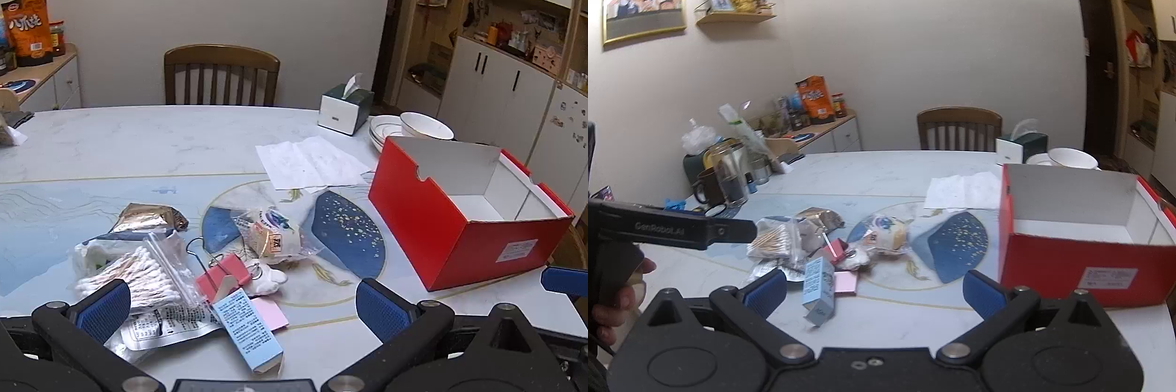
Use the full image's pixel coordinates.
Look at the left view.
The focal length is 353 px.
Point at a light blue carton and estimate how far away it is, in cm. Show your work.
Position in the image: (248, 329)
Endpoints: (232, 342), (265, 321)
Size in pixels = sqrt((265 - 232)^2 + (342 - 321)^2) = 39 px
Physical size: about 3.2 cm
Depth = focal length * physical size / size in pixels = 353 * 3.2 / 39 = 29.0 cm
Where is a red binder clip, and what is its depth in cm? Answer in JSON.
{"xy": [225, 277], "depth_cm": 31.8}
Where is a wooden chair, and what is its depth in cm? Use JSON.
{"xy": [220, 73], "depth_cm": 137.3}
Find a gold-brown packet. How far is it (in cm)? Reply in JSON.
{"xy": [149, 216], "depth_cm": 38.6}
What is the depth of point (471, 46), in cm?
205.0
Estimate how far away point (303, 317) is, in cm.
34.6
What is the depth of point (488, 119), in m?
1.998
